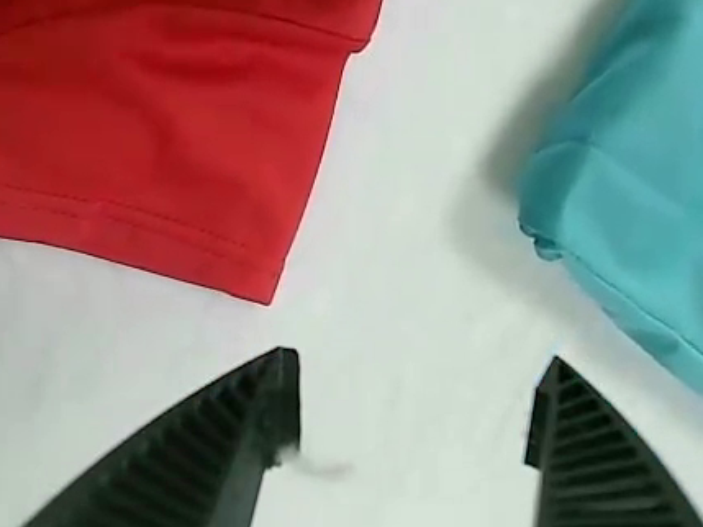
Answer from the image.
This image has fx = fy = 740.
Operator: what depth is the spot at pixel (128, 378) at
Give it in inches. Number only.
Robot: 10
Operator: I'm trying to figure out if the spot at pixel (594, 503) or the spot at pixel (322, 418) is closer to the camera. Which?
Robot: spot at pixel (594, 503)
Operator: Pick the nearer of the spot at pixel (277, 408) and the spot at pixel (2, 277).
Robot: spot at pixel (277, 408)
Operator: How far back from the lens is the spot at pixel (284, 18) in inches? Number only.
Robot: 9
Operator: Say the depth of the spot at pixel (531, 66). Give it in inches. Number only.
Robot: 9
